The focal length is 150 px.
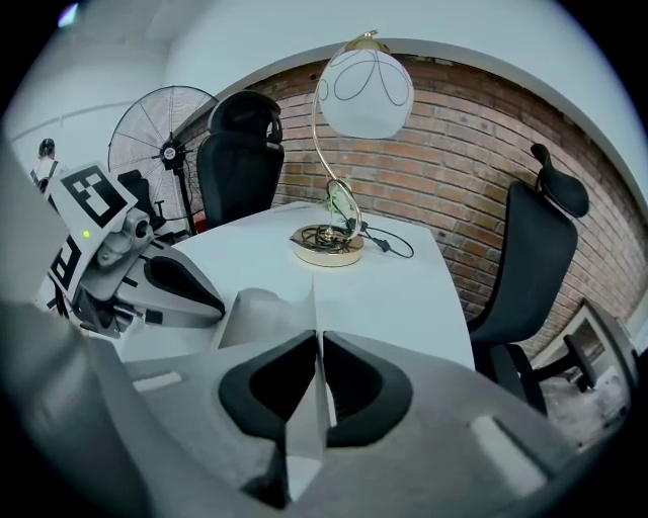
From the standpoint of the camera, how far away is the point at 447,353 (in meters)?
0.133

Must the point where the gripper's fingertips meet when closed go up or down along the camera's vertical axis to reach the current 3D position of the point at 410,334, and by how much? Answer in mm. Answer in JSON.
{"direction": "down", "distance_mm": 40}

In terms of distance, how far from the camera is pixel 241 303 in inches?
7.34

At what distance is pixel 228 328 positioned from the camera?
151mm

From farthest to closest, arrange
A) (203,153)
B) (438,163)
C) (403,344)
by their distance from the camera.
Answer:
(438,163), (203,153), (403,344)

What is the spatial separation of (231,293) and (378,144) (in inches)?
27.27

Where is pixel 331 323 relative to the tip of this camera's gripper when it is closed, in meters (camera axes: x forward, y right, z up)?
(0.067, 0.016, -0.024)

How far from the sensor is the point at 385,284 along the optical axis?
23.9 cm

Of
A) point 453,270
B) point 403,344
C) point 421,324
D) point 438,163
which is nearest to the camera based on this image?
point 403,344

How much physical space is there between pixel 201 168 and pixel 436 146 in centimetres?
75.6

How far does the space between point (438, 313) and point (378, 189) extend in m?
0.555

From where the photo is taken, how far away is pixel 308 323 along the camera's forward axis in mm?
171

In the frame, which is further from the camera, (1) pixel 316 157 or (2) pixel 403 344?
(1) pixel 316 157

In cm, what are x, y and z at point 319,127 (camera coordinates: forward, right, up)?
(57.6, -1.9, 59.3)

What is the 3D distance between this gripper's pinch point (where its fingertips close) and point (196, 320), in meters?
0.116

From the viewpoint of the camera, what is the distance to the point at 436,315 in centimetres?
18.4

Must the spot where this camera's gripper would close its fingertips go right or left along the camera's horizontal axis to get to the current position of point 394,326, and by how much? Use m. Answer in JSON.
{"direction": "right", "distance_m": 0.095}

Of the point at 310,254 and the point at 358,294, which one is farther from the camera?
the point at 310,254

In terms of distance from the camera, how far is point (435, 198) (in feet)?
1.660

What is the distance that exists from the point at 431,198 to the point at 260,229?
63.1 cm

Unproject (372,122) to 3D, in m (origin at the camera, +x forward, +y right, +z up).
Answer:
(0.155, 0.062, 0.175)

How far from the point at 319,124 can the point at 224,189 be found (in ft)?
1.720

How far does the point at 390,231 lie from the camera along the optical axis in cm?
45.7

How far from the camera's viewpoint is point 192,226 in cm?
86.3

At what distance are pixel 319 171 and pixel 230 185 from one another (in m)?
0.428

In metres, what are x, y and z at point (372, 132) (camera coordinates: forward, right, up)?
(0.180, 0.070, 0.183)

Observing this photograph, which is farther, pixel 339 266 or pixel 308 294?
pixel 339 266
